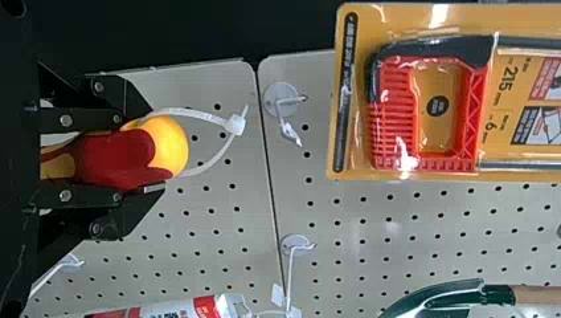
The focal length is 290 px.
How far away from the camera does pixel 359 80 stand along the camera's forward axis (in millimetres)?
186

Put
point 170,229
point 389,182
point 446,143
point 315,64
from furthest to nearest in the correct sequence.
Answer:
point 170,229 → point 389,182 → point 315,64 → point 446,143

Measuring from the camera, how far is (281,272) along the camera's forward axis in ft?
1.180

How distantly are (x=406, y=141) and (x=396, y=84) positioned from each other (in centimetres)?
4.0

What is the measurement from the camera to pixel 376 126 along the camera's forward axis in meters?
0.190

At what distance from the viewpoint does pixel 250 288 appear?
36.9cm

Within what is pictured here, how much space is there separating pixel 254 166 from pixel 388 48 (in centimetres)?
17.7

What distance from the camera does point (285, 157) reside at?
11.68 inches

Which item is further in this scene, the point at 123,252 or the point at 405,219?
the point at 123,252

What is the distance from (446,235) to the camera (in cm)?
33.3

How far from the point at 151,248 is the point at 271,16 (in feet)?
0.964

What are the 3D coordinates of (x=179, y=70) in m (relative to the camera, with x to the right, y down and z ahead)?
(-0.094, -0.081, 0.264)

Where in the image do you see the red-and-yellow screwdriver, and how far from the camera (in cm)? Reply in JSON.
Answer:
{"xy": [119, 158], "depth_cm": 11.5}

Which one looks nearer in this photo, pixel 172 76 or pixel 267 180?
pixel 172 76

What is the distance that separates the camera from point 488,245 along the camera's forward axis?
0.338m

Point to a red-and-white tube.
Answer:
(179, 309)

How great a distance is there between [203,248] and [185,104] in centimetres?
17.5

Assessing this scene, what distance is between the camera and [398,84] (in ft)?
0.587

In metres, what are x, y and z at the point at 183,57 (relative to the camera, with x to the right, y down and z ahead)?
(-0.095, -0.098, 0.278)
